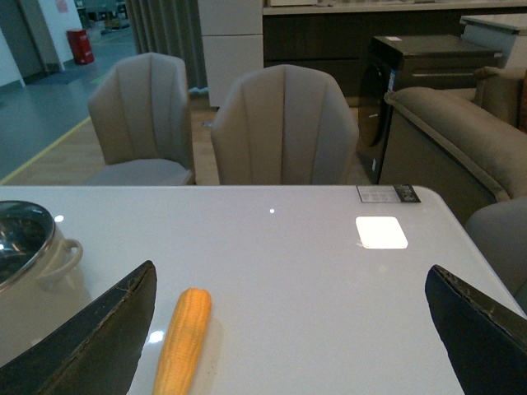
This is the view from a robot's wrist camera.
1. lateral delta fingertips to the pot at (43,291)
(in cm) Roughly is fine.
left 29
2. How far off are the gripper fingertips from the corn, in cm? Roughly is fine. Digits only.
36
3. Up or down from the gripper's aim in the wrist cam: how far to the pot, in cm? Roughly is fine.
down 23
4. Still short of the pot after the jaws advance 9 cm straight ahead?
yes
